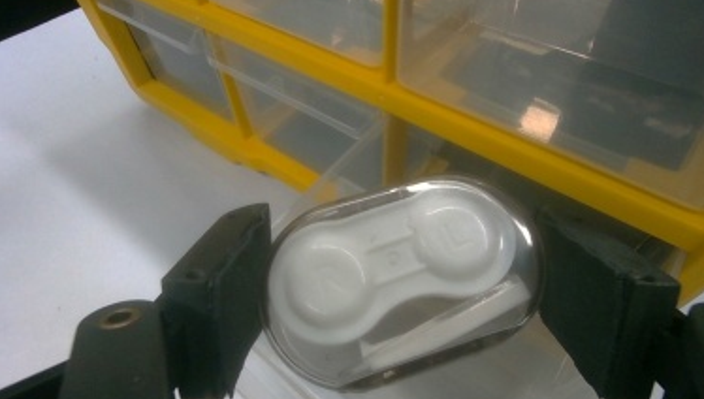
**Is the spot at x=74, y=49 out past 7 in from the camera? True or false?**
True

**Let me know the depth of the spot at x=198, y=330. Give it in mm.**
66 mm

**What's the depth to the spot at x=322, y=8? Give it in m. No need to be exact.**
0.17 m

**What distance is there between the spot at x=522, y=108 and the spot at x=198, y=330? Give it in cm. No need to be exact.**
12 cm

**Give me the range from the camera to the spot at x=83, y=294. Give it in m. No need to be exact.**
0.25 m

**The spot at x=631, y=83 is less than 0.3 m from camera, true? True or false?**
True

